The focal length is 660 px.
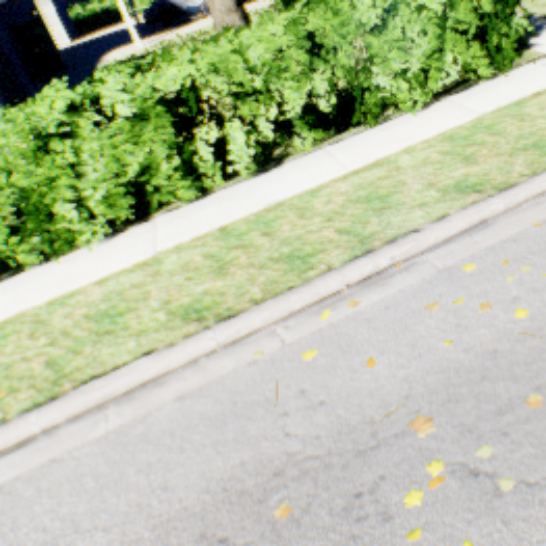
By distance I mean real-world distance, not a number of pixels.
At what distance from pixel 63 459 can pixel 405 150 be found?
440 centimetres

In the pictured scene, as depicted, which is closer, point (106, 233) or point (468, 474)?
point (468, 474)

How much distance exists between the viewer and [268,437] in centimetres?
459

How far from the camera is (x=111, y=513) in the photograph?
465 cm

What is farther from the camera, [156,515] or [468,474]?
[156,515]

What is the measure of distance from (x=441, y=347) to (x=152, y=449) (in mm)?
2021

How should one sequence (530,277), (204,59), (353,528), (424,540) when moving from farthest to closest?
1. (204,59)
2. (530,277)
3. (353,528)
4. (424,540)

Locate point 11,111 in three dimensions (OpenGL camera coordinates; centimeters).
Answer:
(-278, 184, -770)

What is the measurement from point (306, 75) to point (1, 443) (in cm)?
489

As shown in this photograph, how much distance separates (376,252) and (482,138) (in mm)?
2210

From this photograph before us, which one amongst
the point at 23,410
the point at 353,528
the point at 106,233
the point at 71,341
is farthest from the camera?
the point at 106,233

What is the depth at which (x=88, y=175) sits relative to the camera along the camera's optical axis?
816 cm

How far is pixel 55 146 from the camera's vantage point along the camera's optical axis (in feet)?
26.2

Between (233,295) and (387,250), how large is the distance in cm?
139

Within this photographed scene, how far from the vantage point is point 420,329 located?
484 centimetres

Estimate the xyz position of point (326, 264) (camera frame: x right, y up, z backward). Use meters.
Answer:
(0.50, 0.10, -5.90)

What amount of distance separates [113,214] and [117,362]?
9.44 feet

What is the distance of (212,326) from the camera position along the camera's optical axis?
19.0ft

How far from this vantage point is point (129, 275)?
7306 mm

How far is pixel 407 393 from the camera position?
4363mm

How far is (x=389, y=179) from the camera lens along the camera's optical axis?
22.6ft

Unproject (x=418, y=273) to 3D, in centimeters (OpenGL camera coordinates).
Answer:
(120, 2, -545)

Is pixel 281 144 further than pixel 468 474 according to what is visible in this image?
Yes
